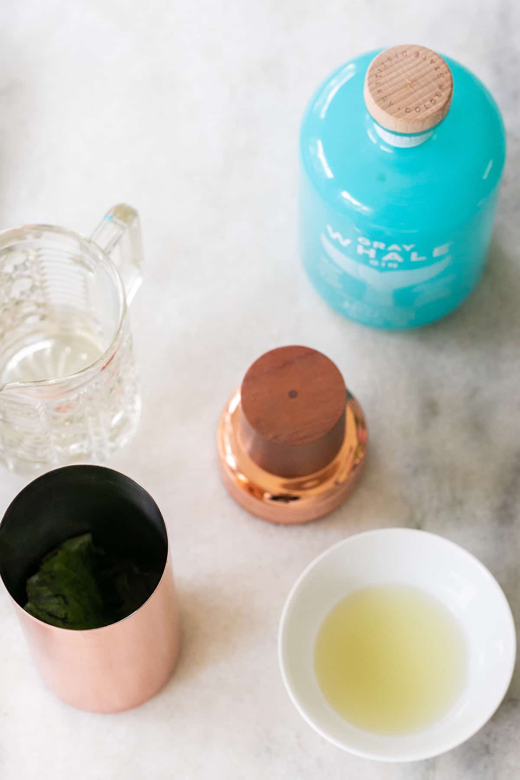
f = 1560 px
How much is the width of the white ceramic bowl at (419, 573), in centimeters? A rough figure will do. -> 12 centimeters.
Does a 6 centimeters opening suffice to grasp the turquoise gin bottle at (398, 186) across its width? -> Nope.
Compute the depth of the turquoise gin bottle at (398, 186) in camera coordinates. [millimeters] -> 800 millimeters.
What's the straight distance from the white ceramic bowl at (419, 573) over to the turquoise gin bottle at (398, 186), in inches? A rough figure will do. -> 8 inches.
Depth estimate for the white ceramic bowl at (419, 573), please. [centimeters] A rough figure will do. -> 81 centimeters.
